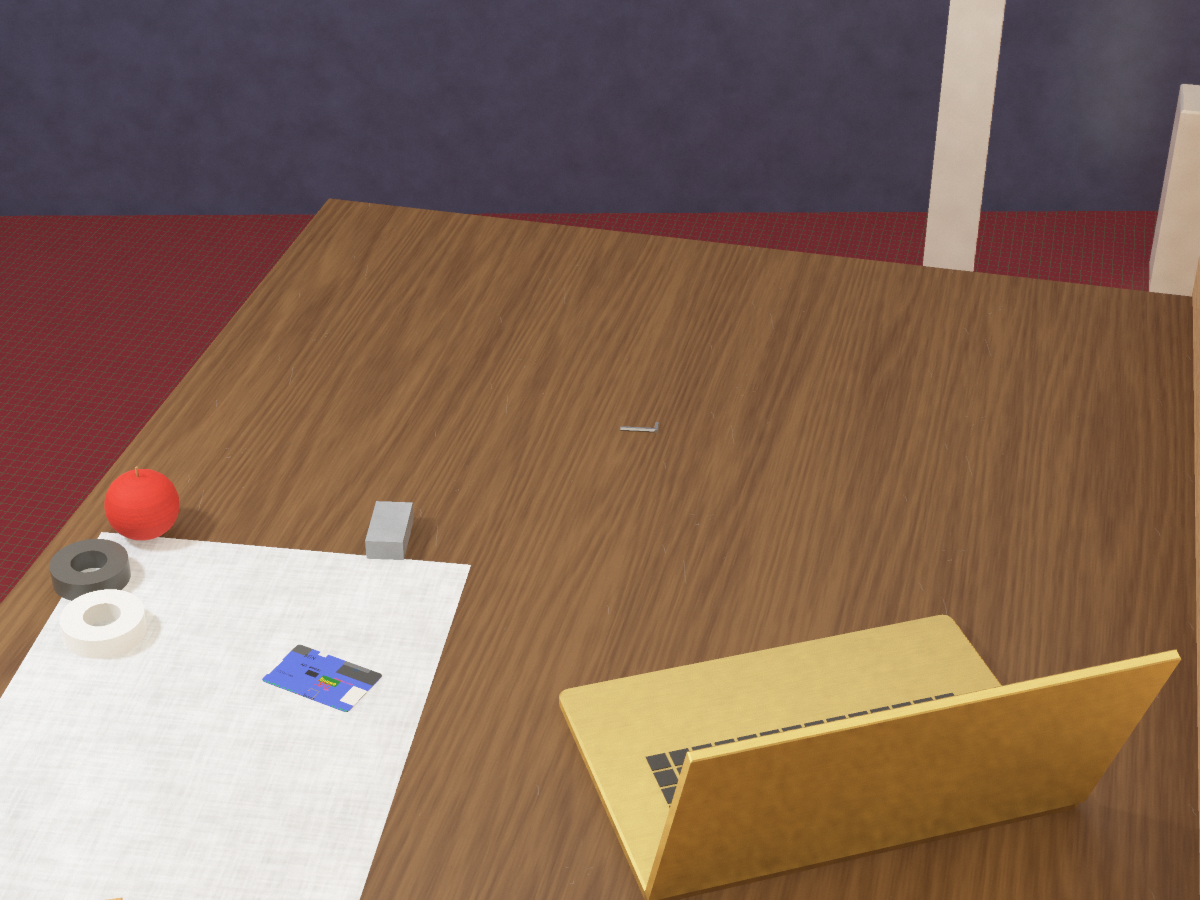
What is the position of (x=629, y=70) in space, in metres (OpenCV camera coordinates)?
(0.058, -0.747, 3.872)

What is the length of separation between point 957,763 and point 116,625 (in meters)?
0.723

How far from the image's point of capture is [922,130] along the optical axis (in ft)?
12.962

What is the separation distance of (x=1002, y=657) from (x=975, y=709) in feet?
1.208

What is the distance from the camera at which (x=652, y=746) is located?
1.549 meters

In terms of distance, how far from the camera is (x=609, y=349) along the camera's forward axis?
82.06 inches

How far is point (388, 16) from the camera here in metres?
3.805

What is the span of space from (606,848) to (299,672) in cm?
32.5

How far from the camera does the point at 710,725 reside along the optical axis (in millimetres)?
1570

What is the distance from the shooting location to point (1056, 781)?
1.452 meters

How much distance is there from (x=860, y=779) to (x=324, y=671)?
50.6 cm

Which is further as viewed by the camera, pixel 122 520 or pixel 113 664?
pixel 122 520

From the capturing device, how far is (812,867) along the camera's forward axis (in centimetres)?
145.2

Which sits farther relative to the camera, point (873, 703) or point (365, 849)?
point (873, 703)

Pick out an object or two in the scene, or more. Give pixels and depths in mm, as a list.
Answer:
- block [389,530]: 1776 mm
- laptop [842,763]: 1314 mm

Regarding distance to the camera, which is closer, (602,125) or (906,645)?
(906,645)

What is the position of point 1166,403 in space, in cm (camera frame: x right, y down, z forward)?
(57.5, -4.7, 199.6)

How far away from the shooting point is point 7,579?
9.866 ft
